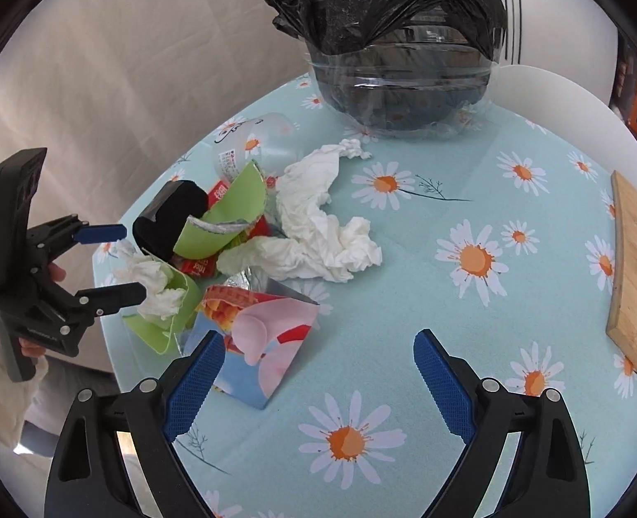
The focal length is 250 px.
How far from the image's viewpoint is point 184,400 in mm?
67

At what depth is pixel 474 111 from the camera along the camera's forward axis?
0.839 feet

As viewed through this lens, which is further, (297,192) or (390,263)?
(297,192)

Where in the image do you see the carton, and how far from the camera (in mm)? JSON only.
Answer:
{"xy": [263, 340], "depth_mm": 152}

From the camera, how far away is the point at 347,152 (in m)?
0.24

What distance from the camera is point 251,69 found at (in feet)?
1.75

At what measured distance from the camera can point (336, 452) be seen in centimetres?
12.5

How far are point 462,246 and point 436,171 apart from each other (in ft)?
0.28

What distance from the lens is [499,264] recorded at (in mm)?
157

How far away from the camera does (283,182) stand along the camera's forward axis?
23.0 cm

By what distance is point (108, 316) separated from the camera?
0.765ft

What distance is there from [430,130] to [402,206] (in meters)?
0.11

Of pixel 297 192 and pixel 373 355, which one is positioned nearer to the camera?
pixel 373 355

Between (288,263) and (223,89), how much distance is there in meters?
0.60

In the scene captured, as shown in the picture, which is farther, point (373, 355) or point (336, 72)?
point (336, 72)

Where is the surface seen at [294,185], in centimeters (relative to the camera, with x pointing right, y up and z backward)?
(-2.1, 6.7, -22.3)

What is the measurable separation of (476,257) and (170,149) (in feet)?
2.17

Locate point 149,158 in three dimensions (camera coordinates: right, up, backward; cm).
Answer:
(-41.1, 24.8, -48.4)
